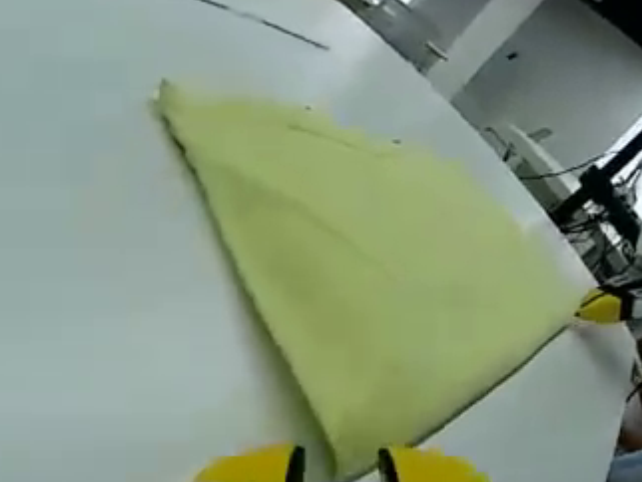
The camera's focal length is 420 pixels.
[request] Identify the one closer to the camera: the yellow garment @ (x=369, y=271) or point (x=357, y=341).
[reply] point (x=357, y=341)
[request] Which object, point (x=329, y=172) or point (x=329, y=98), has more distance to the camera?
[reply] point (x=329, y=98)
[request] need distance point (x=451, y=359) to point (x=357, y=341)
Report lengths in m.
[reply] 0.065
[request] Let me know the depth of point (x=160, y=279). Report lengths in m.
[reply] 0.136
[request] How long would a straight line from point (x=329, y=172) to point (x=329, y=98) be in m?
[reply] 0.151
